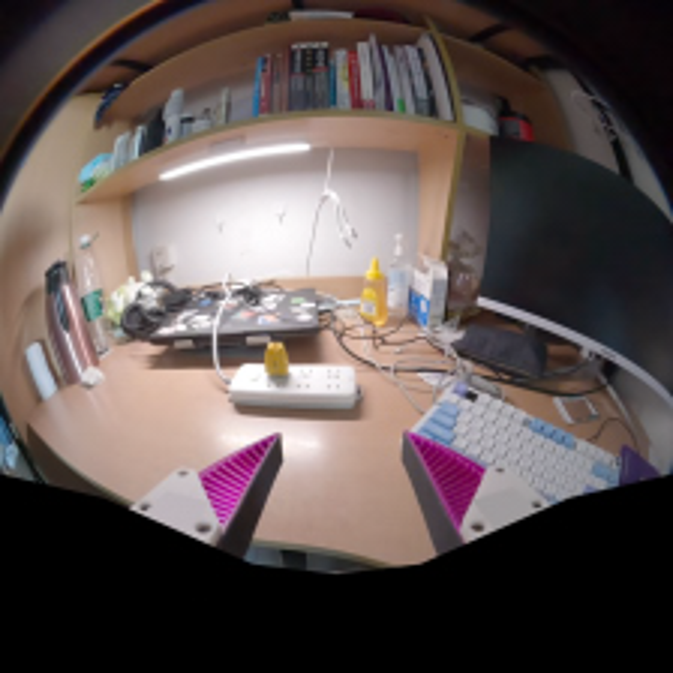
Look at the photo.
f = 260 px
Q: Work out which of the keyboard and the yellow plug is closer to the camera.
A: the keyboard
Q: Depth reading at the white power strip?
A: 0.352 m
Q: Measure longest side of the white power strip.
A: 0.176 m
